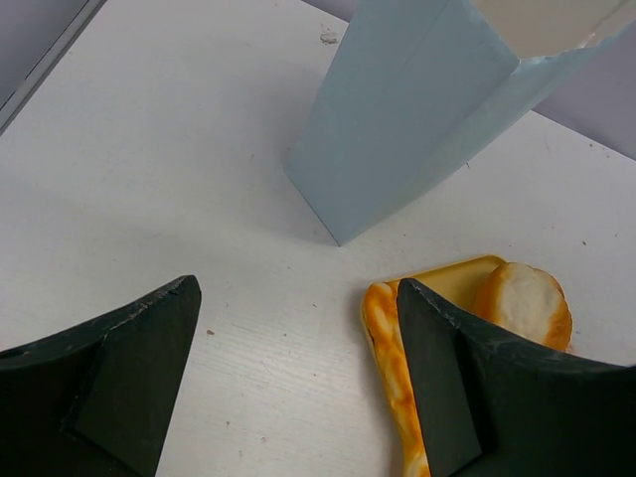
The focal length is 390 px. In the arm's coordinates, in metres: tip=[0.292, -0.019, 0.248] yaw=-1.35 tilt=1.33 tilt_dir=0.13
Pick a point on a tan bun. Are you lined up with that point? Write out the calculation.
Tan bun: at (529, 290)
Going straight down, the gripper lands at: (221, 364)
Gap right in the image ≈ 0.287 m
Gap up in the image ≈ 0.073 m
Image right, in the arm's axes = (cos(yaw), sin(yaw)) = (cos(-1.35), sin(-1.35)) = (0.219, -0.976)
Image up, in the arm's axes = (-sin(yaw), cos(yaw)) = (0.976, 0.219)
Move = gap right · image right + gap up · image up = 0.287 · (0.219, -0.976) + 0.073 · (0.976, 0.219) = (0.134, -0.264) m
New position = tip + move = (0.292, -0.019) + (0.134, -0.264) = (0.426, -0.283) m
Distance to move = √(0.134² + (-0.264)²) = 0.296 m
Lined up (within 0.02 m)? 0.296 ≥ 0.02, so no
